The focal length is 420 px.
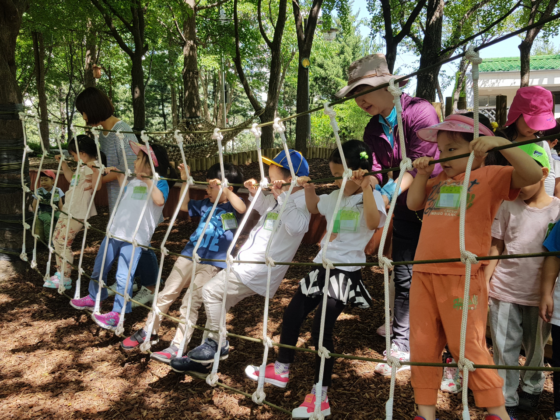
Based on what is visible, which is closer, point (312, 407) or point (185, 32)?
point (312, 407)

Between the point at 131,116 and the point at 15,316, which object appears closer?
the point at 15,316

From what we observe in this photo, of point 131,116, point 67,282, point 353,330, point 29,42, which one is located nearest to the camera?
point 353,330

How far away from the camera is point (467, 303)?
44.5 inches

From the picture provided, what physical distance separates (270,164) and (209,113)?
22408 millimetres

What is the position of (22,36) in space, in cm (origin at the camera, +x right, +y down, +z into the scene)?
(-626, -422, 1021)

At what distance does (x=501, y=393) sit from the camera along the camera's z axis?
1191 mm

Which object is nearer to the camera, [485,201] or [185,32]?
[485,201]

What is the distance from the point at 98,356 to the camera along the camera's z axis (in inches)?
85.0

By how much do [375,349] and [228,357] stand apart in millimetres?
746

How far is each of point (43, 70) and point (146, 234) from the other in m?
10.5

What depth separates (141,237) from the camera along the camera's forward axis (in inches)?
91.0

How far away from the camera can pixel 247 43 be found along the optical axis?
8812mm

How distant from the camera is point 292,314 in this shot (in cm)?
170

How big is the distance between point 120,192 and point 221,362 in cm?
104

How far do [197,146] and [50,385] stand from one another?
4848 mm

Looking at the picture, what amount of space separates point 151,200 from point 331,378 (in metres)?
1.32

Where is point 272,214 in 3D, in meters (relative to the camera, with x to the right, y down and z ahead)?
(-0.03, 0.02, 1.92)

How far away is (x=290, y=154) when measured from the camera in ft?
6.82

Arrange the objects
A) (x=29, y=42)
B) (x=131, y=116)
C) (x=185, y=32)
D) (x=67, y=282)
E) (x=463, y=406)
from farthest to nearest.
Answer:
(x=131, y=116), (x=29, y=42), (x=185, y=32), (x=67, y=282), (x=463, y=406)

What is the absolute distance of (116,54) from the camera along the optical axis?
44.9 ft

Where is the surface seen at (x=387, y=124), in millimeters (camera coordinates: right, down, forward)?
(454, -360, 1780)

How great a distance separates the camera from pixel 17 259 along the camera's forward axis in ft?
9.90
